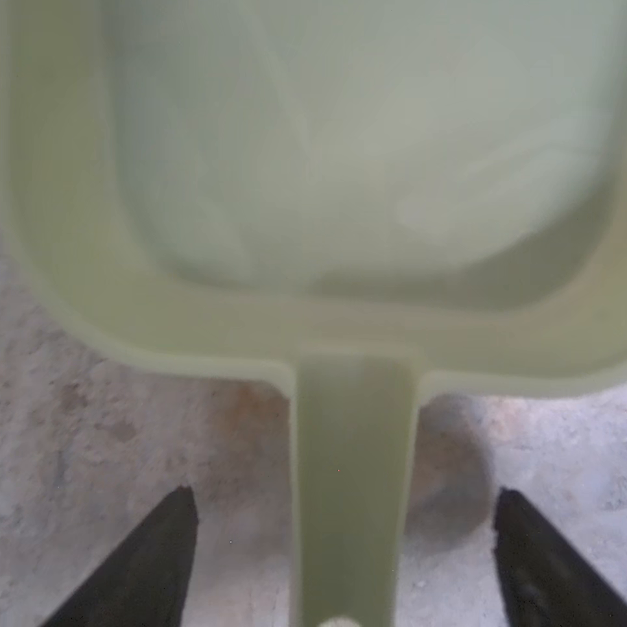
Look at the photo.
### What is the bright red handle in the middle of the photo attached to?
The handle is pale green, not red; it's attached to a wide, shallow pan.

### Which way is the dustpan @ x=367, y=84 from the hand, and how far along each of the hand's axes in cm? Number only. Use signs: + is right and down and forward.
0.6, -7.8, 3.3

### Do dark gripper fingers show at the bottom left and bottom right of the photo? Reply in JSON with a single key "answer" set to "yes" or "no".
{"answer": "yes"}

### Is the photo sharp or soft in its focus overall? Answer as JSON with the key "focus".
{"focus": "soft"}

